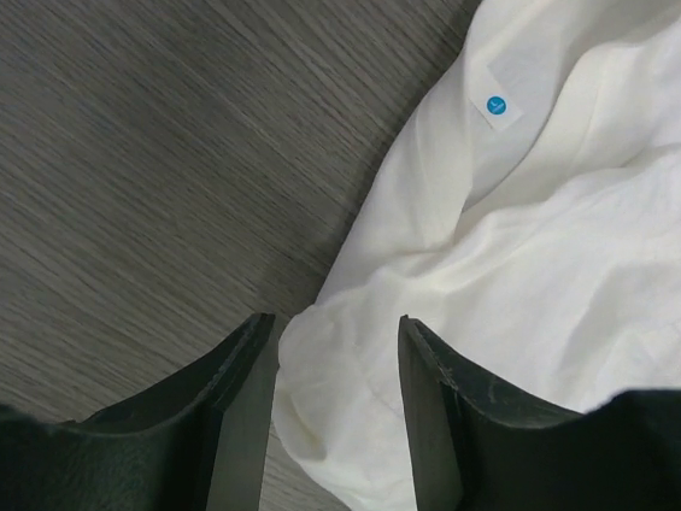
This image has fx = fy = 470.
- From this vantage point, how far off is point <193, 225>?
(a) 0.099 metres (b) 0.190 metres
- b
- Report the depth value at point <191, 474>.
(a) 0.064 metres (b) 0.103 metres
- a
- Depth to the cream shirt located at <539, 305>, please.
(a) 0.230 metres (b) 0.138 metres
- a
